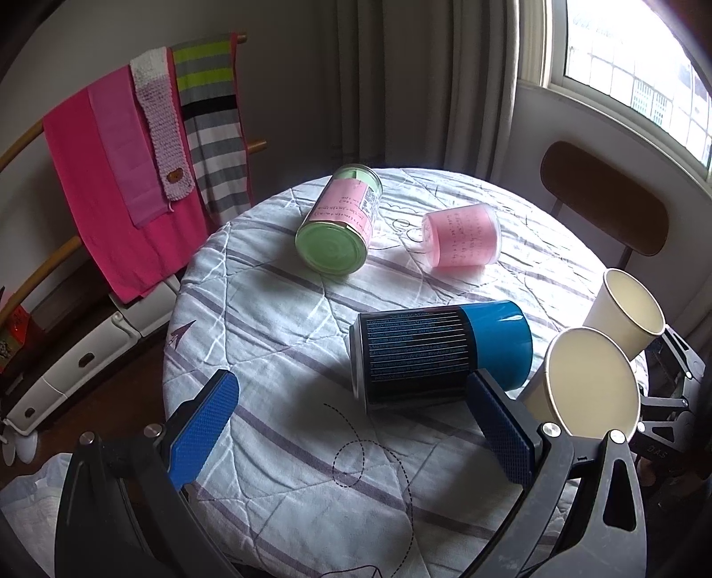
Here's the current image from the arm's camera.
(1) Along the viewing direction, how far away is the spot at column 323, row 515 (centimetres)?
Solution: about 12.3 cm
(2) What distance separates the spot at column 531, row 292 from the camera (centimetres)?
Solution: about 23.6 cm
(3) Is the camera closer to the spot at column 292, row 514 than to the spot at column 282, row 181? Write 1 for yes and 0 for no.
Solution: 1
(4) Determine whether the spot at column 379, row 515 is positioned at a distance of less than 7 cm from the camera. Write 1 for yes and 0 for no.
Solution: 0
